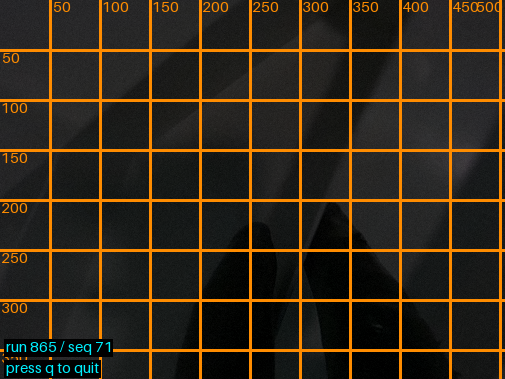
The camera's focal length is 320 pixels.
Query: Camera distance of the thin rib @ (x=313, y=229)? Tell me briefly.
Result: Roughly 8.9 cm from the viewpoint.
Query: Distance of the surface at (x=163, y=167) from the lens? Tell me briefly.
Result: Looks like 13.7 cm.
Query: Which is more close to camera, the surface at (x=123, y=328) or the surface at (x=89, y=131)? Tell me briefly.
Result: Closer: the surface at (x=89, y=131)
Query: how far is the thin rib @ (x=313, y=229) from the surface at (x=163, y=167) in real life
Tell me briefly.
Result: Estimated: 7.6 cm.
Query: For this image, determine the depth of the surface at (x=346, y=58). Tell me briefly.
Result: Roughly 12.8 cm from the viewpoint.
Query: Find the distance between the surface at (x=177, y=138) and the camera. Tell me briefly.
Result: About 13.6 cm from the camera.
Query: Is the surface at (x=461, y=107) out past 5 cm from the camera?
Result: yes
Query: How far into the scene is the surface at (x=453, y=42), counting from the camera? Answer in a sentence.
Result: It's about 11.5 cm away.
